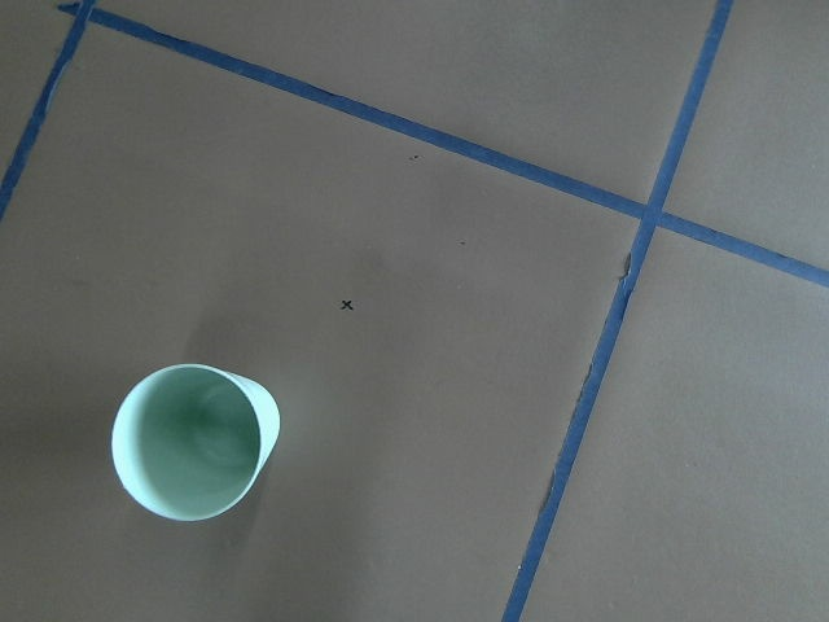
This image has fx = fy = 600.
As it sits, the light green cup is 8.2 cm tall.
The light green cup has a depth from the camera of 36.7 cm.
